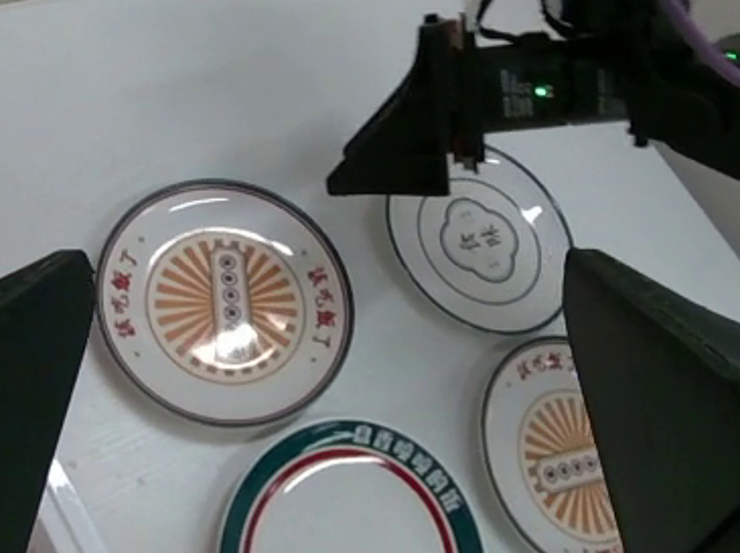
Question: Give me the side offset to the green-rimmed plate seen at x=349, y=533, measured from the fingertips. Tell me briefly.
Answer: Around 0.4 cm right.

Question: What's the distance to the green-rimmed plate seen at x=349, y=533 from the camera position? Tell me briefly.
Answer: Around 49.7 cm.

